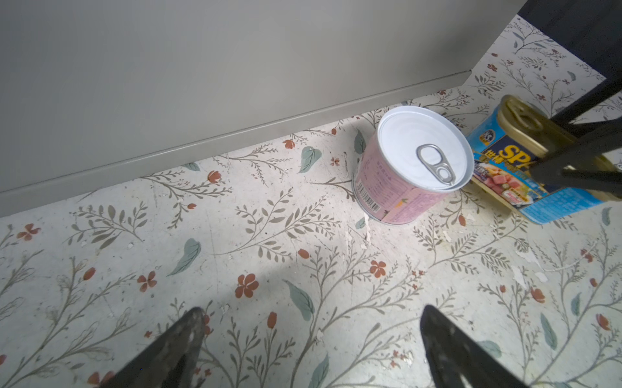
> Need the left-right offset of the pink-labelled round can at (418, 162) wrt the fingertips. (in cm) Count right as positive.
7.8
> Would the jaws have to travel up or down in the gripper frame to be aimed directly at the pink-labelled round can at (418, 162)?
up
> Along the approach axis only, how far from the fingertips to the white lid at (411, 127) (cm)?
11.2
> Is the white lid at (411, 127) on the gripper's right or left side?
right
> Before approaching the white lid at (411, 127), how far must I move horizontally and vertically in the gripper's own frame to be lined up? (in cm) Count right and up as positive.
(8.1, 5.5)
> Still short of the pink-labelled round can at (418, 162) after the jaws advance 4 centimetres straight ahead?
yep
